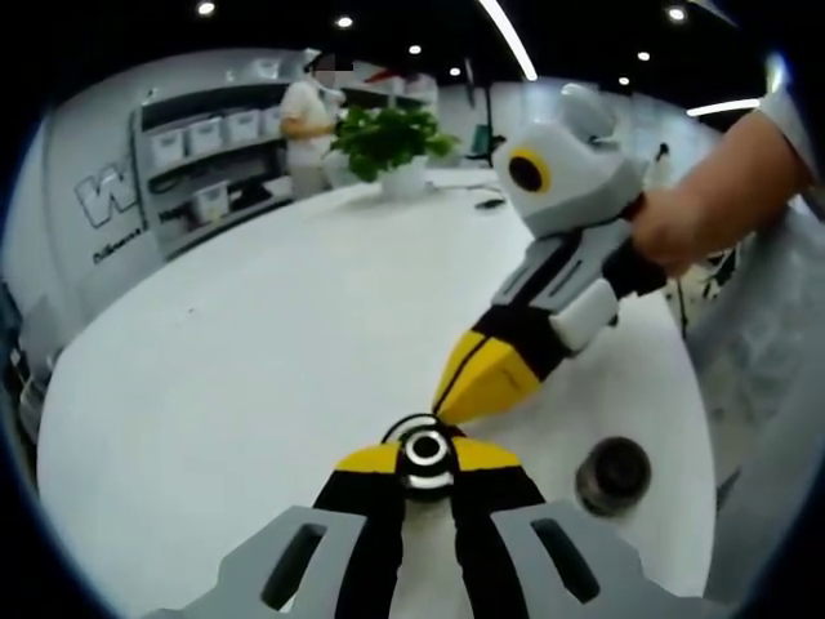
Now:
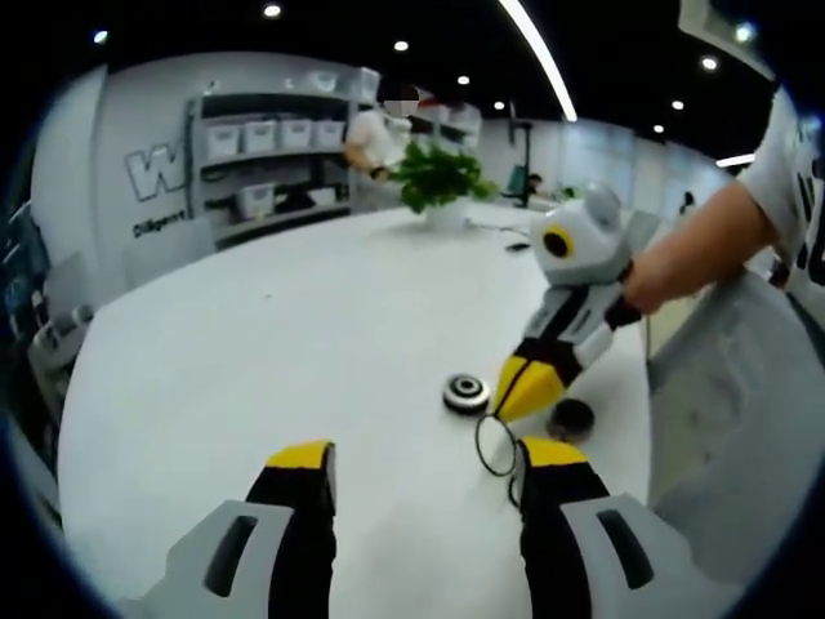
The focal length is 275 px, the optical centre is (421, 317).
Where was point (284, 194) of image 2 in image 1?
[238, 190]
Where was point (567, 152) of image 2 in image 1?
[531, 111]
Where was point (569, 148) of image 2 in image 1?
[532, 107]
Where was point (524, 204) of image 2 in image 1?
[490, 163]
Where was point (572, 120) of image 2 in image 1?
[533, 79]
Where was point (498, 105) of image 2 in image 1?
[453, 71]
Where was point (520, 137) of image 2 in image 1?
[479, 96]
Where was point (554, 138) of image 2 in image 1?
[516, 98]
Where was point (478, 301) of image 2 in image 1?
[445, 277]
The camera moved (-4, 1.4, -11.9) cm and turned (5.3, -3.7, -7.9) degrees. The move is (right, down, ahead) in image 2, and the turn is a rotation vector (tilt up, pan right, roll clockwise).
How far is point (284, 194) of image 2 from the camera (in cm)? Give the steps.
Match in image 1: (238, 190)
Lens distortion: too large to triangulate
Estimated depth: about 203.2 cm
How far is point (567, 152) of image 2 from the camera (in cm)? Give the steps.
Match in image 1: (531, 111)
Lens distortion: too large to triangulate
Estimated depth: about 382.2 cm
